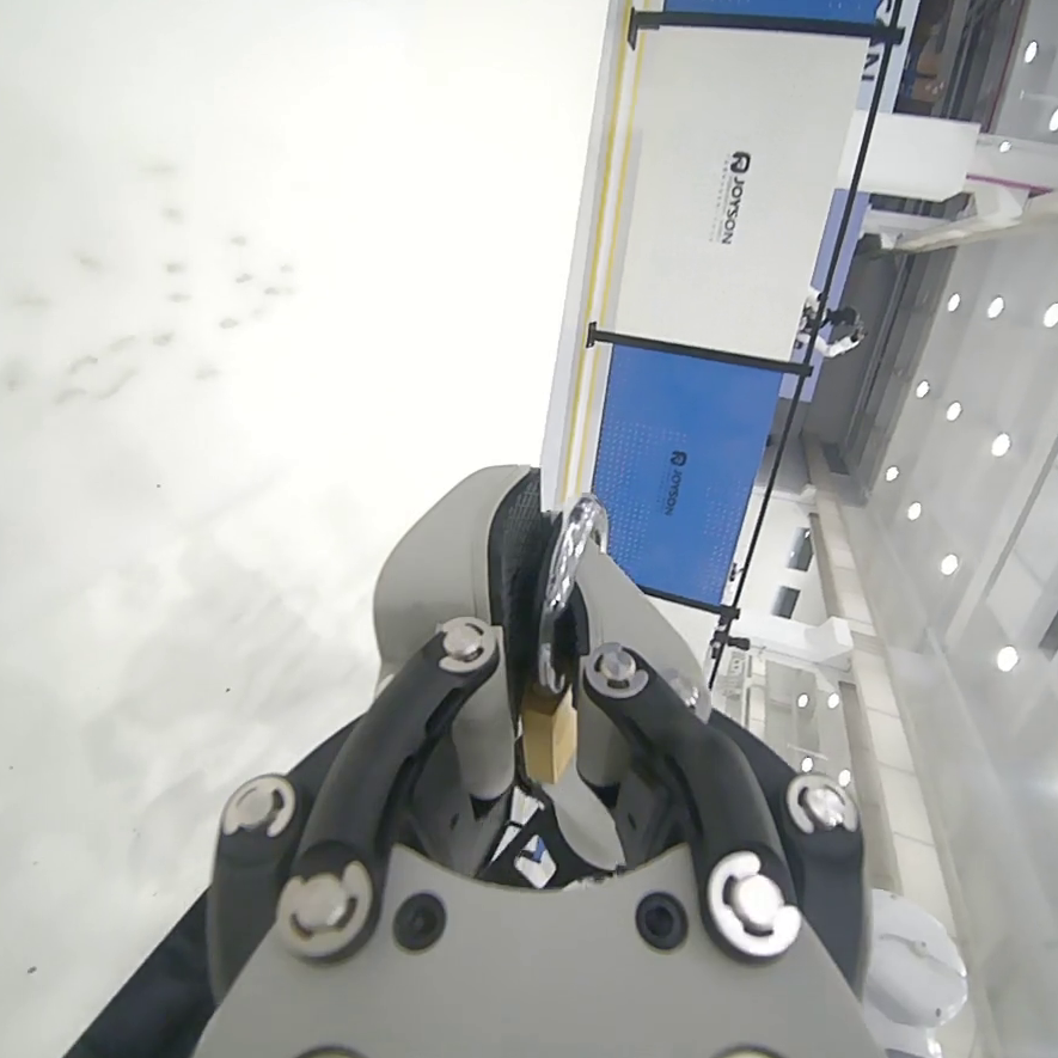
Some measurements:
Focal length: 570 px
> In 'from the camera, the brass padlock is on the ___ of the white banner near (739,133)', which option is correct, right or left?
left
> If the goal is to get the white banner nearer the photo's vertical midline, should I tap its left or right side?
right
> If the camera may only move in a straight line, which of the white banner or the brass padlock is the shorter trip to bump?
the brass padlock
